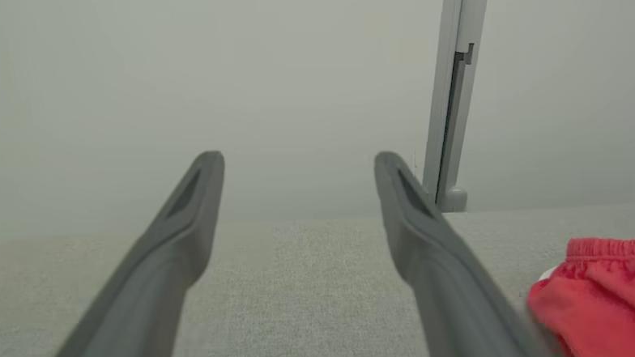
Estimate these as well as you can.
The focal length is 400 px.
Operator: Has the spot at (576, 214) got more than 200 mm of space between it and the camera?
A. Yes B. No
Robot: A
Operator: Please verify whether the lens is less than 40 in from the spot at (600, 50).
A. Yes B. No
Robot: A
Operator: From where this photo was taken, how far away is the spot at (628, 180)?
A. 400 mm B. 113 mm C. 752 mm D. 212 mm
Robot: C
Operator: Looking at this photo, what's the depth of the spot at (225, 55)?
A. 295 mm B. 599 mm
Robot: B
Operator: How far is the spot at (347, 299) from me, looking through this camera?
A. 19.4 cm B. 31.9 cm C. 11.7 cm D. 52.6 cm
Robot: B
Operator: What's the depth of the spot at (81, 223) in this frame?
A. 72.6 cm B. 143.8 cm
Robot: A
